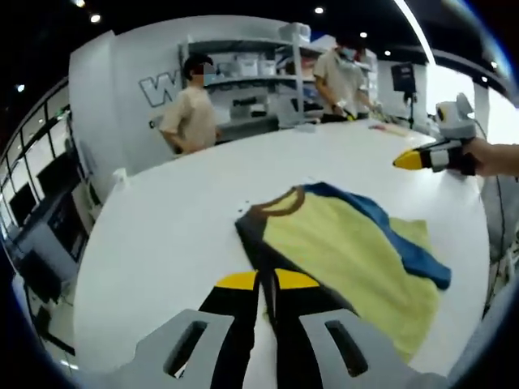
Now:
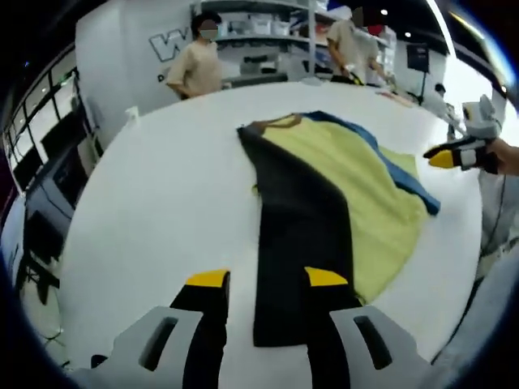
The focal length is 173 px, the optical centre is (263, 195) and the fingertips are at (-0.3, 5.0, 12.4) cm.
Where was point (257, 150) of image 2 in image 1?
[260, 257]
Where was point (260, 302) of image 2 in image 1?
out of view
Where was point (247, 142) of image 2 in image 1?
[249, 245]
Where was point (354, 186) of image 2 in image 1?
[368, 292]
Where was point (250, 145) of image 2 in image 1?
[252, 250]
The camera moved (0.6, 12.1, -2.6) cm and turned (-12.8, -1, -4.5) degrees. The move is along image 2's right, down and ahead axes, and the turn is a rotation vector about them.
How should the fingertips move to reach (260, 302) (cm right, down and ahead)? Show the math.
In image 1: out of view, so can't triangulate
Depth by eye: about 14.0 cm
Right of the camera: about -0.3 cm
Down from the camera: about 10.1 cm
From the fingertips = (right, down, depth) - fingertips = (-0.3, 10.1, 14.0) - (-0.3, 5.0, 12.4) = (0.0, 5.1, 1.6) cm
Between the fingers? no
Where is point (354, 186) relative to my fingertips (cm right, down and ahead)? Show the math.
In image 1: (368, 292)
Lens distortion: too large to triangulate
Depth by eye: about 24.1 cm
Right of the camera: about 14.1 cm
Down from the camera: about -1.4 cm
From the fingertips = (right, down, depth) - fingertips = (14.1, -1.4, 24.1) - (-0.3, 5.0, 12.4) = (14.4, -6.4, 11.7) cm
Between the fingers? no
